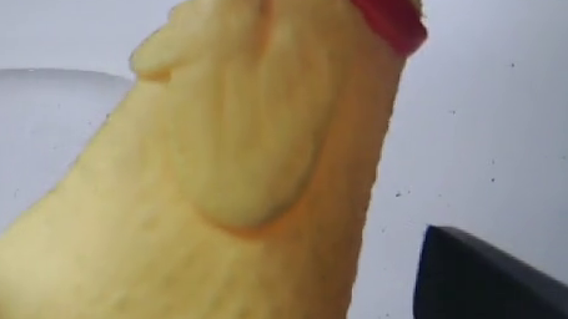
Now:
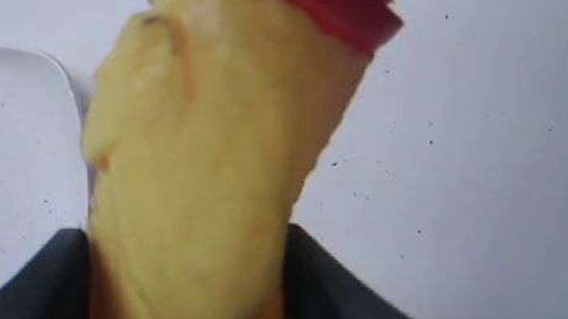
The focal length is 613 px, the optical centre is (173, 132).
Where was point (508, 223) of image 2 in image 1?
[564, 261]
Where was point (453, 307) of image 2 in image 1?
out of view
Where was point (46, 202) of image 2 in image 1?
hidden
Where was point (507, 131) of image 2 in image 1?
[566, 173]
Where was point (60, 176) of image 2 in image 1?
hidden
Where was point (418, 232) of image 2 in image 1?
hidden
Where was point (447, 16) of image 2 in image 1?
[511, 63]
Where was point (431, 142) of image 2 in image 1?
[491, 179]
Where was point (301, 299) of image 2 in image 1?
on the gripper
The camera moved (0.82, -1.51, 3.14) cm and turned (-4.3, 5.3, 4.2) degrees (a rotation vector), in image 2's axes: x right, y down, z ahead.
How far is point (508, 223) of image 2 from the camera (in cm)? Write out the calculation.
Match in image 1: (564, 261)
Lens distortion: small
Without the rotation = (564, 261) rotated by (4.3, -5.3, -4.2) degrees = (491, 183)
Parallax in y = 183 − 223 = -40 px
Pixels from centre = 183 − 132 = 51 px
Depth = (focal length × move down − pixels from centre × move ahead) / parallax = (613 × (-1.51) − 51 × 3.14) / (-40) = (-925.63 − 160.14) / (-40) = -1085.77 / (-40) = 27.1 cm
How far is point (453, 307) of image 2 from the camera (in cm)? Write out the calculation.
Match in image 1: out of view, so can't triangulate
Depth ≈ 28.6 cm
